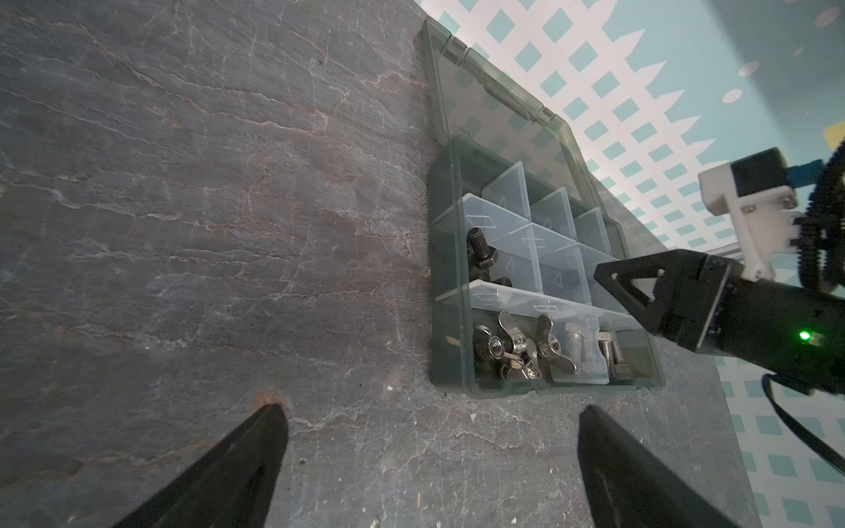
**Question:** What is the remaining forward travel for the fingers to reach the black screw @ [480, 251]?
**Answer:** 17.9 centimetres

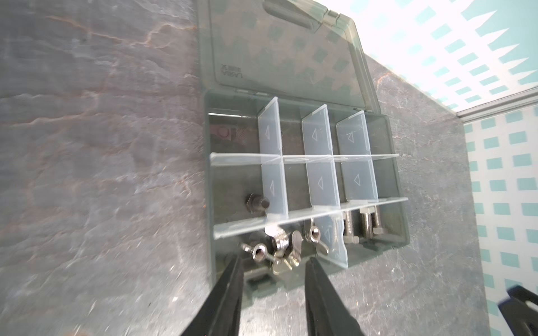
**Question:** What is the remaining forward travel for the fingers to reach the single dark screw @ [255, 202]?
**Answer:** 11.7 centimetres

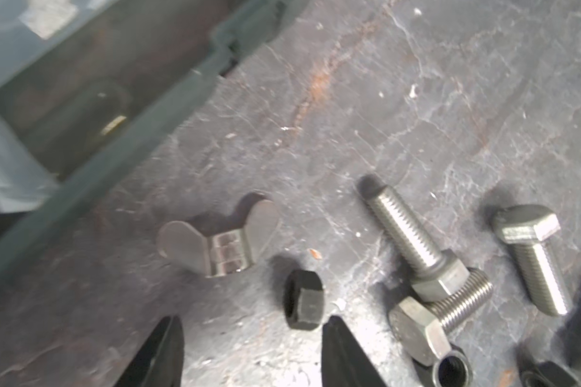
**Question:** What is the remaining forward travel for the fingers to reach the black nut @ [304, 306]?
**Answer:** 3.0 centimetres

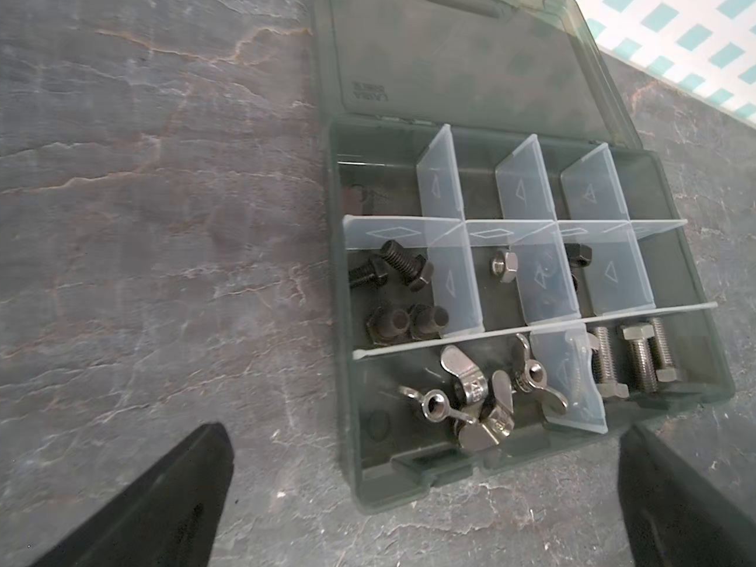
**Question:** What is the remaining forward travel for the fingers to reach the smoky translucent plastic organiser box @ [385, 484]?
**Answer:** 6.4 centimetres

